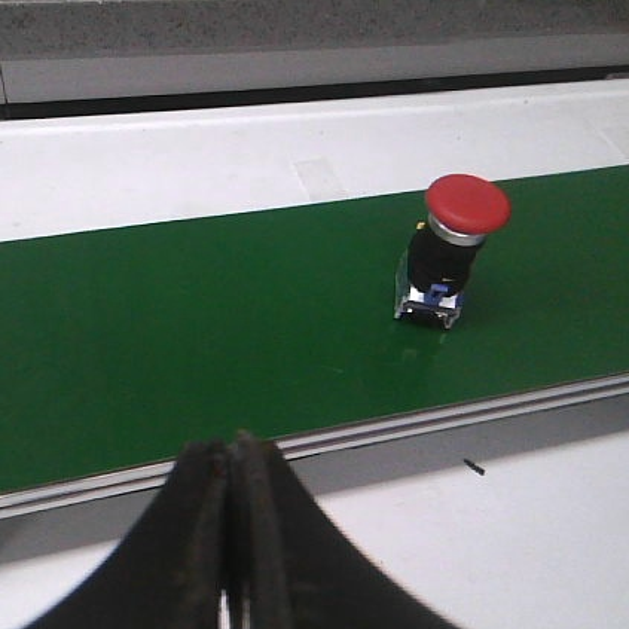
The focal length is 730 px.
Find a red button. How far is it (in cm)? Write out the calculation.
Location: (466, 202)
Opposite edges: (428, 187), (506, 221)
Size in the image = √((506 − 428)² + (221 − 187)²) = 85 px
True size ≈ 3.6 cm
Depth = focal length × true size ÷ size in the image = 730 × 3.6 ÷ 85 = 30.9 cm
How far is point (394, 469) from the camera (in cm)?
40.6
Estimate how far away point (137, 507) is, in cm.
38.0
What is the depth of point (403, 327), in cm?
37.8
